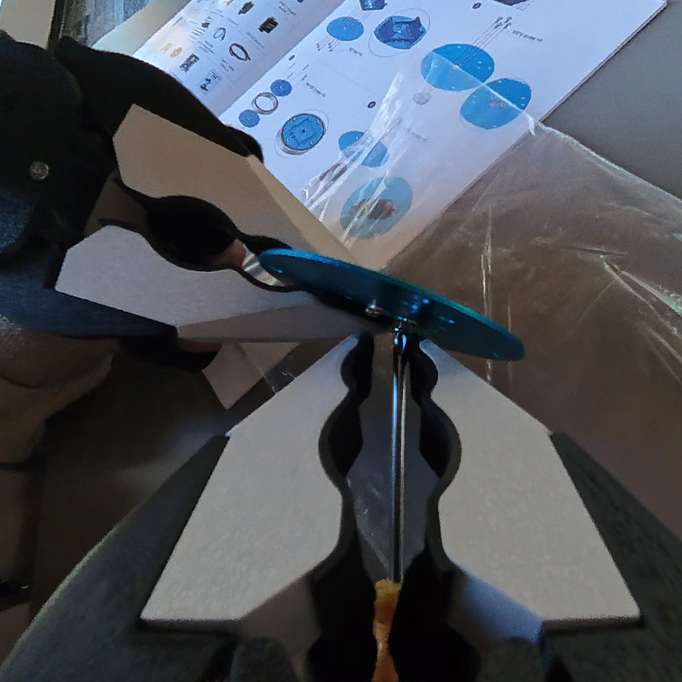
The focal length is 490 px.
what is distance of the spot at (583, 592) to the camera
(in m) The camera is 0.060 metres from the spot at (583, 592).
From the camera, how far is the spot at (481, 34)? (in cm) The spot at (481, 34) sits about 28.8 centimetres away.
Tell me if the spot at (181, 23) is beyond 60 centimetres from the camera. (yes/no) no
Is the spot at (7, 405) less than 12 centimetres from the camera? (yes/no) no
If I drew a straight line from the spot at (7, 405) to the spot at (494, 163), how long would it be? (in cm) That's roughly 26.7 centimetres.
